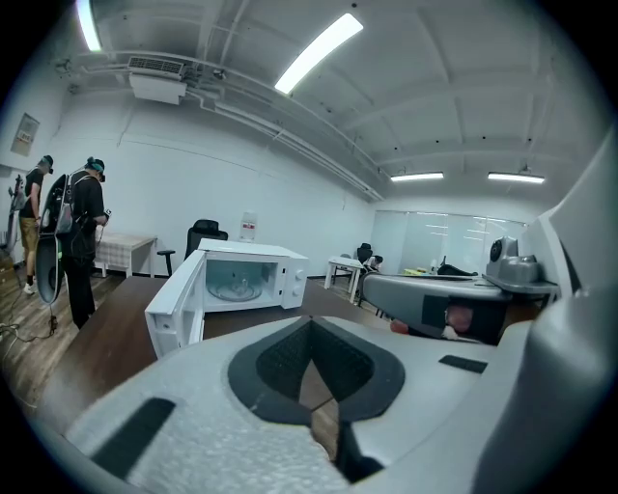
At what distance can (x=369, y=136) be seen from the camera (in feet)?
9.527

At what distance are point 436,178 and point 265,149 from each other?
4528 millimetres

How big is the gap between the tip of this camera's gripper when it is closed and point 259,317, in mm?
526

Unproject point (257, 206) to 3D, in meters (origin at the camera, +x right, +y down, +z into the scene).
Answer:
(-0.956, -0.716, 2.573)

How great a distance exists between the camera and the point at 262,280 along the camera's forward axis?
2.413ft

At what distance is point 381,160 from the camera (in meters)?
3.382

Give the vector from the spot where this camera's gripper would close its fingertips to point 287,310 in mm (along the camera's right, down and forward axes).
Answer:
(-109, 249, 531)

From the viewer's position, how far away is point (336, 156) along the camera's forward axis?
3.251 m

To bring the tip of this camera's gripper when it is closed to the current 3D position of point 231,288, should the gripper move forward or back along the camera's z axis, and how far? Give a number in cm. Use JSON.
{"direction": "forward", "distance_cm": 48.5}

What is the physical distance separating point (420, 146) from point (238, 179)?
4.114m

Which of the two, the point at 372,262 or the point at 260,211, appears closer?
the point at 260,211

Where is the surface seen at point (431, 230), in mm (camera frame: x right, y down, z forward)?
(3290, -414, 3246)

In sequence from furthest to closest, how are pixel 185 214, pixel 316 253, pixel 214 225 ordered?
pixel 316 253 > pixel 185 214 > pixel 214 225

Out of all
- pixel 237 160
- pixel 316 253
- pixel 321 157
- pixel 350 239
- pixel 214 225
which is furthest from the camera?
pixel 350 239

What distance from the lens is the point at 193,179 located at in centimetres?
184.6

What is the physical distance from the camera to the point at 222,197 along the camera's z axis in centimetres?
217.7

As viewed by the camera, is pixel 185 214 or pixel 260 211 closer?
pixel 185 214

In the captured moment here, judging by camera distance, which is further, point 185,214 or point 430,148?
point 430,148

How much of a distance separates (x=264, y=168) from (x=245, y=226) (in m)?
1.179

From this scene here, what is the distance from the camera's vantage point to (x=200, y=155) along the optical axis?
1.822 metres

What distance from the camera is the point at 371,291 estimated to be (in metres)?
0.117

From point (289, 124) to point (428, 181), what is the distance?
13.114 feet

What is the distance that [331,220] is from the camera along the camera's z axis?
148.92 inches

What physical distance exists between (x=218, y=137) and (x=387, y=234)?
485.3 centimetres

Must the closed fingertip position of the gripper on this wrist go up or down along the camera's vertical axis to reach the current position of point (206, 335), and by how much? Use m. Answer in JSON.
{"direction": "down", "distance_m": 0.227}

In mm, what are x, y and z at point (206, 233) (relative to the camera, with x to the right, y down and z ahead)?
(-1215, -136, 1516)

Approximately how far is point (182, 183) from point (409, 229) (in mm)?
5264
